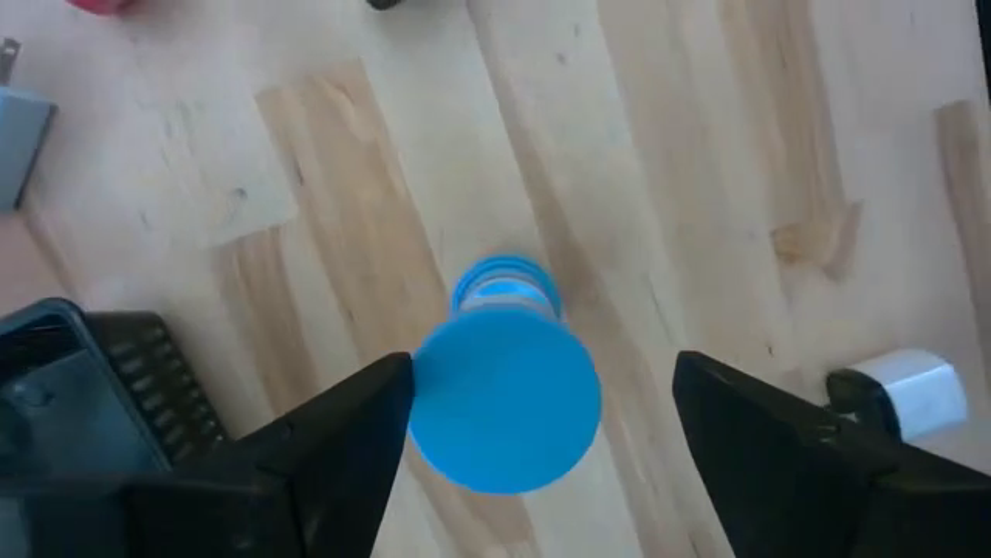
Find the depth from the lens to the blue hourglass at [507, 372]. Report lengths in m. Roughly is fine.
0.11 m.
